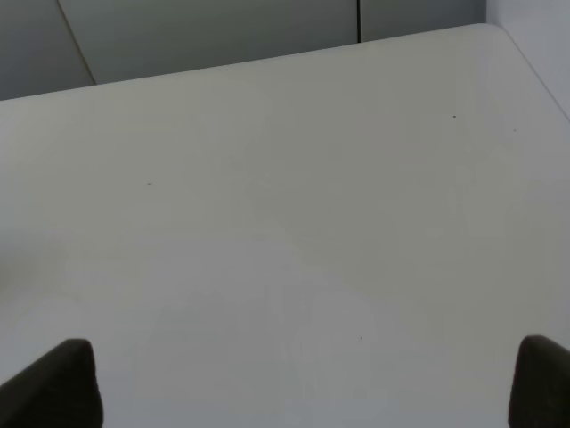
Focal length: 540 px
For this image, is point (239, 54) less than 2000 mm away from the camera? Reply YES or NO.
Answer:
YES
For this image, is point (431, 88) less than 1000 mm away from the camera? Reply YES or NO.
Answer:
YES
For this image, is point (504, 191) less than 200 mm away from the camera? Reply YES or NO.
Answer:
NO
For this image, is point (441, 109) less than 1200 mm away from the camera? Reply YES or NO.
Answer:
YES
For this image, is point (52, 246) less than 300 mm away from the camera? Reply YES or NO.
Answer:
NO
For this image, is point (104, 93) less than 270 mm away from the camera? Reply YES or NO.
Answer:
NO
